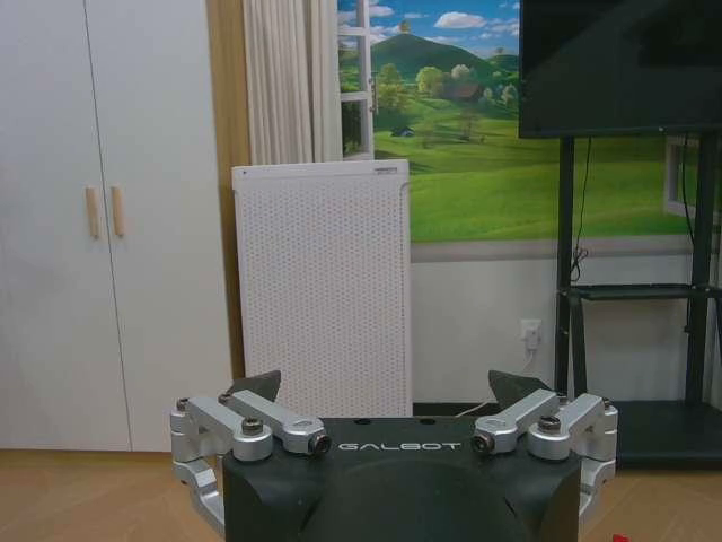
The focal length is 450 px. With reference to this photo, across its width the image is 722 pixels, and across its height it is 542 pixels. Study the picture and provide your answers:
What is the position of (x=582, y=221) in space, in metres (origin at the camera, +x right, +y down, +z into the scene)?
(0.901, -0.229, 1.807)

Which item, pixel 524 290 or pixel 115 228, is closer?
pixel 115 228

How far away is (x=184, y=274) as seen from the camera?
1479mm

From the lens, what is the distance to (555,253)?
6.022 feet

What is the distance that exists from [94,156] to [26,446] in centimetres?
109.6

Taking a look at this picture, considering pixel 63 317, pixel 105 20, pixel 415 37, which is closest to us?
pixel 105 20

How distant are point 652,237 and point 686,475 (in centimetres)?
88.8

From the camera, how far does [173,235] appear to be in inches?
57.62

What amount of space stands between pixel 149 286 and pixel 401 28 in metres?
1.378

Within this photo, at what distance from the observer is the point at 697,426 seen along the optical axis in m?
1.618

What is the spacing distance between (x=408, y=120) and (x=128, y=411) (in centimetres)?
154.0

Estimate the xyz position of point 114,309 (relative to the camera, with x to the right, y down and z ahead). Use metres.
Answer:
(-0.852, 0.110, 1.519)

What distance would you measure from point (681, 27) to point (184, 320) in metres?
1.920

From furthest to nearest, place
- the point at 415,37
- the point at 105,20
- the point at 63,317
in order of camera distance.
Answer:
the point at 415,37
the point at 63,317
the point at 105,20

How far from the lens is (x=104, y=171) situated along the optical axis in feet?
4.758

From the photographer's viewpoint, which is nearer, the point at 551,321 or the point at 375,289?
the point at 375,289

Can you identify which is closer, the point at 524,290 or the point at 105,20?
the point at 105,20

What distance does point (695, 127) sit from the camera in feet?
4.902

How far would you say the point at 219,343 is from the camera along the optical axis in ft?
4.931

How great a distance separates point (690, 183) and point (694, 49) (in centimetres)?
51.8

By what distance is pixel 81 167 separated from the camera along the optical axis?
145.4 cm

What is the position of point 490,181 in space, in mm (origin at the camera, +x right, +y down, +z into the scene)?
(524, -396, 1819)

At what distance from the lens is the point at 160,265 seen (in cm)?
148.2
